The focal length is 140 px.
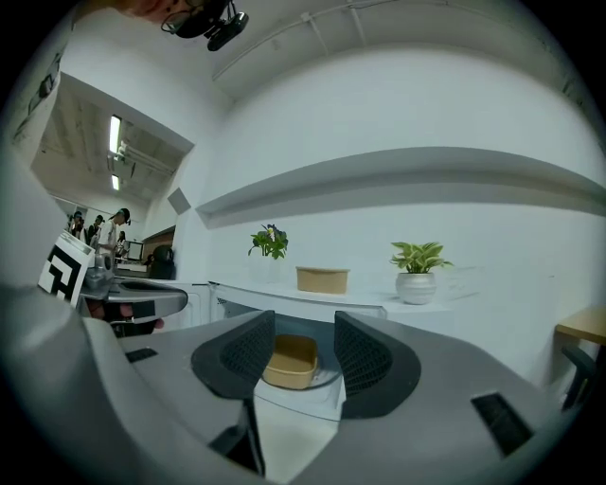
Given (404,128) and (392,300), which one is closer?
(392,300)

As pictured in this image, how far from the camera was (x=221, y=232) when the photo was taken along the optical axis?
3.514 feet

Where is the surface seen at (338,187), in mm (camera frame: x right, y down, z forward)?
(183, -268, 673)

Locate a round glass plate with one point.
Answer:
(326, 374)

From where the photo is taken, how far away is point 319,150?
56.4cm

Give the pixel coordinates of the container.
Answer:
[290,360]

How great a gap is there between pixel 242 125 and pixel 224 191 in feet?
2.367

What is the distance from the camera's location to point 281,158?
2.169ft

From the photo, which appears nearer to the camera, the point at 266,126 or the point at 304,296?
the point at 304,296

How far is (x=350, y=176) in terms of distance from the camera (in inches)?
24.52

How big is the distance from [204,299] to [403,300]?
1.224ft

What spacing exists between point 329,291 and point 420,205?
1.842ft

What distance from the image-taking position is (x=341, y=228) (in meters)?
0.633

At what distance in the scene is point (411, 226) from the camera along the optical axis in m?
0.495

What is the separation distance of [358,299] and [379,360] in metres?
0.165

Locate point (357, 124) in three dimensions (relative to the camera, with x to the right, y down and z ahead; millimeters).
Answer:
(246, -515, 503)

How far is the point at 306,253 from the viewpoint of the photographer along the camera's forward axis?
691mm

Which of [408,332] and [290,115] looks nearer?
[408,332]

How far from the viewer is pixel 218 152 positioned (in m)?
1.108
